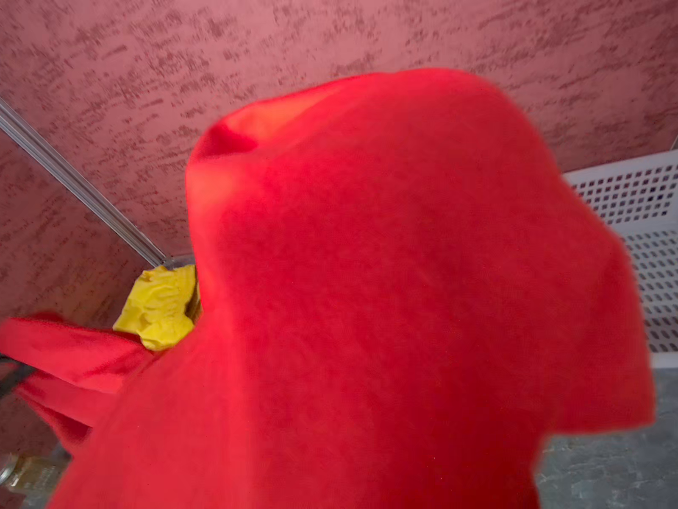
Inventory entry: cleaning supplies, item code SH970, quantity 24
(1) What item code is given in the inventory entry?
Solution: The item code is SH970.
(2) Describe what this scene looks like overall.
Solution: A large piece of red fabric fills most of the view, in front of a pinkish-red textured wall. A crumpled yellow item sits behind it on the left near a metal pole, and a white perforated basket is on the right. A grey surface shows at the lower right.
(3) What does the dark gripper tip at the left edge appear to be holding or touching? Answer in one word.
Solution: Cloth
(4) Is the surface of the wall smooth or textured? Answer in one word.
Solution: Textured
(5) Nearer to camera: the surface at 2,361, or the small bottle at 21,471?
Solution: the surface at 2,361
